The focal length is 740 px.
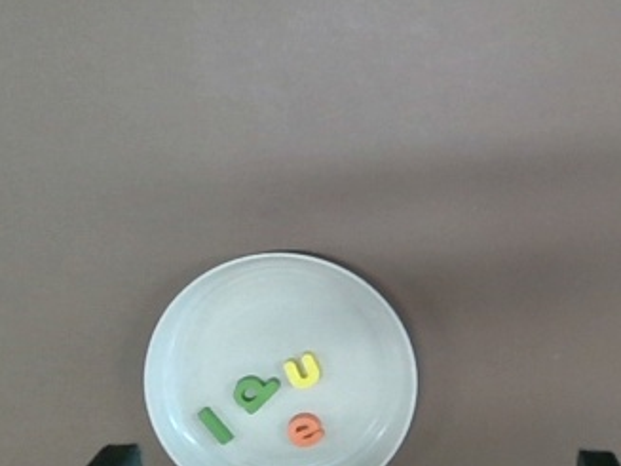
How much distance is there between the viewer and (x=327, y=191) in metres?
0.548

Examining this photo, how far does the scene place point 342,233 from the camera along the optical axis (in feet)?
1.812

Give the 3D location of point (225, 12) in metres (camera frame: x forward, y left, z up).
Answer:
(0.533, 0.060, 0.158)

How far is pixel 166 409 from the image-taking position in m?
0.573

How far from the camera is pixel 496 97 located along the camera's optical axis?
1.714ft

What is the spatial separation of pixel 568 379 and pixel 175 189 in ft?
1.088

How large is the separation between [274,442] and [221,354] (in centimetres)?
8.0

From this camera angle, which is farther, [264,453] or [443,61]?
[264,453]

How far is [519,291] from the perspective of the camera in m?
0.546

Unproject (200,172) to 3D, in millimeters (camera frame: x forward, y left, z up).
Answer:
(556, 79, 45)

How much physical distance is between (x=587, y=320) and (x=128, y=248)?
351 mm

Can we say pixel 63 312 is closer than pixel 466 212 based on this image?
No

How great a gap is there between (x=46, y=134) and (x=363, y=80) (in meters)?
0.235

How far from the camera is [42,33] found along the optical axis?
550 mm

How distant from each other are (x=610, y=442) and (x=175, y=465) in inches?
13.41

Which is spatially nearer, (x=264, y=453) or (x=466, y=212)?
(x=466, y=212)

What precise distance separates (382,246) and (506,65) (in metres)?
0.161

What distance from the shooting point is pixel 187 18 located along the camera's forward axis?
21.14 inches

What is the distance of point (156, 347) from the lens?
1.837 feet

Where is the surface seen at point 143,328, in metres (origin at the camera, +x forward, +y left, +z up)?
(0.582, 0.124, -0.071)

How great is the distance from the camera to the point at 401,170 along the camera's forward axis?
21.23 inches
